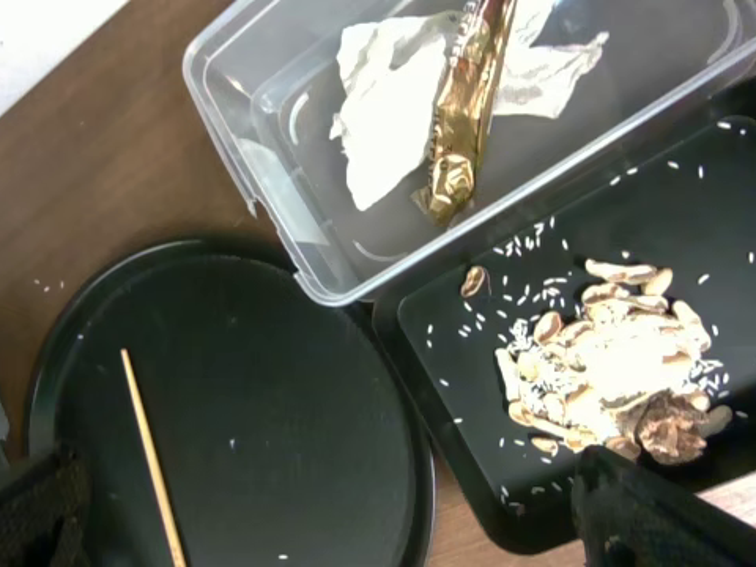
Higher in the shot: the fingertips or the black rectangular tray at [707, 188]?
The black rectangular tray at [707, 188]
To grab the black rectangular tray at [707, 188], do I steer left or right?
Right
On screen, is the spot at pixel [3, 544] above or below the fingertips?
Below
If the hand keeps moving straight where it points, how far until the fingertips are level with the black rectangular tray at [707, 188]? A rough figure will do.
9 inches
